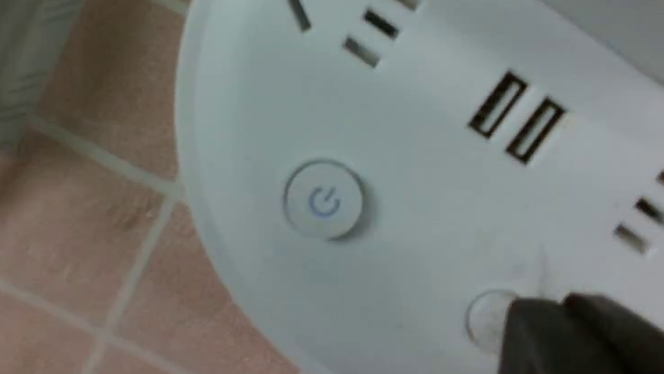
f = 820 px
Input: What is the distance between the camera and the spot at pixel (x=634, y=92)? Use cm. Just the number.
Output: 16
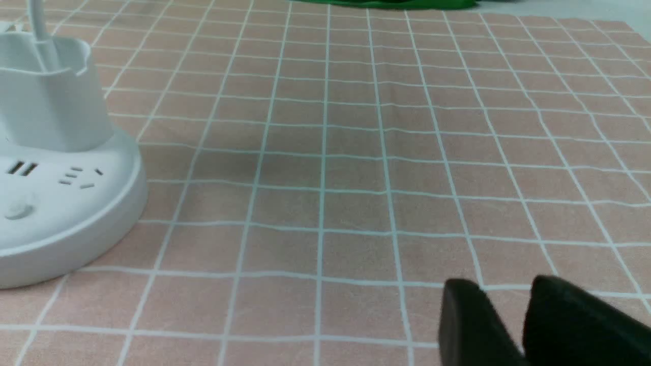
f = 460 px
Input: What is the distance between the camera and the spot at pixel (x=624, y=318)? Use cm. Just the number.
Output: 10
